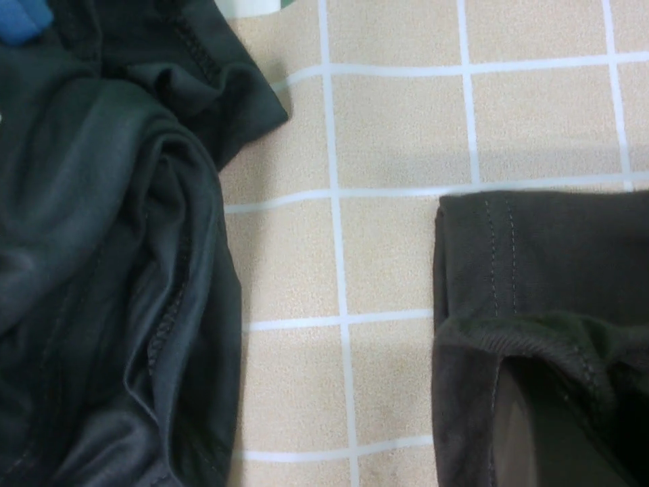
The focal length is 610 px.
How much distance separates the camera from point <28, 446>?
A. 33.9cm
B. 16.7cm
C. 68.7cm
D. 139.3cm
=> B.
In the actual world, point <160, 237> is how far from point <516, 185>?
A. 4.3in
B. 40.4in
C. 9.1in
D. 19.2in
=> A.
